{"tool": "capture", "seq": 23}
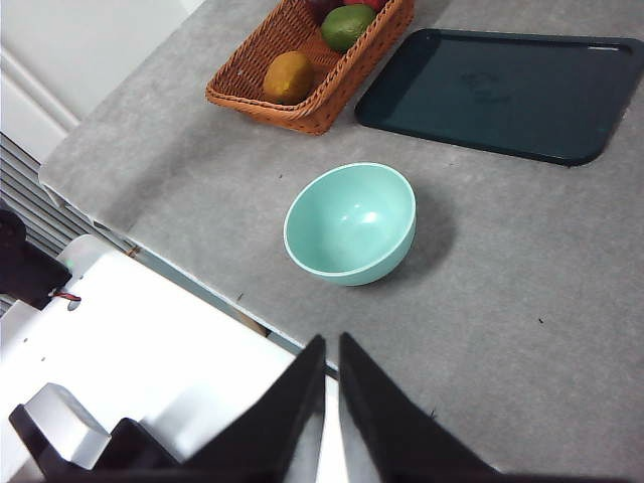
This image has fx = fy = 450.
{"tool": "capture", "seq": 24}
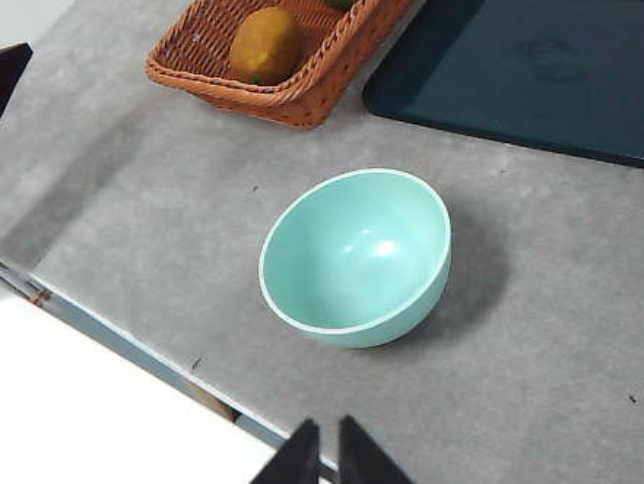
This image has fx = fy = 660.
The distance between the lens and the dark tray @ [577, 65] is 481 millimeters.
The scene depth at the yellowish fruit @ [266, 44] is 558 millimeters.
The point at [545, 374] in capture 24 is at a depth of 358 millimeters.
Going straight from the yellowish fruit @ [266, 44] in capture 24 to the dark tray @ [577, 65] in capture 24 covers 244 millimeters.
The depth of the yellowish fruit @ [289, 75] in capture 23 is 547 millimeters.
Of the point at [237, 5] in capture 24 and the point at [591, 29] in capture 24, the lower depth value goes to the point at [591, 29] in capture 24.
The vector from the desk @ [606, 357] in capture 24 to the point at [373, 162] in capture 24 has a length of 230 millimeters.
